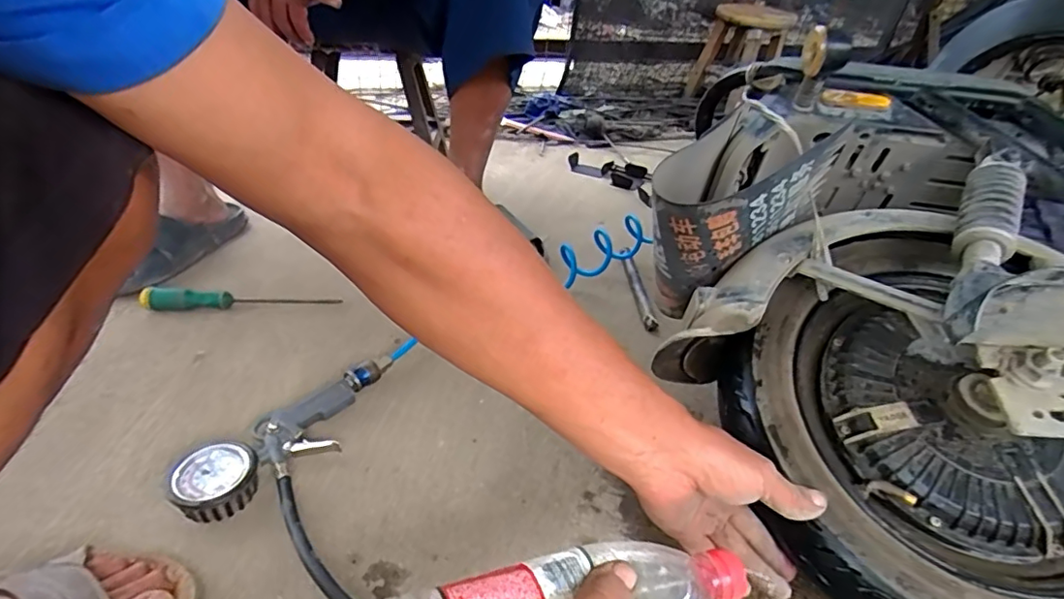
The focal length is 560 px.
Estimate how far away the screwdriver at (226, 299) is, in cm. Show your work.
Opposite edges: (138, 298), (341, 299)
True size across the view ~ 27.9 cm
Size in pixels = sqrt((341 - 138)**2 + (299 - 298)**2) = 203 px
Depth = focal length * true size / size in pixels = 560 * 27.9 / 203 = 77.0 cm
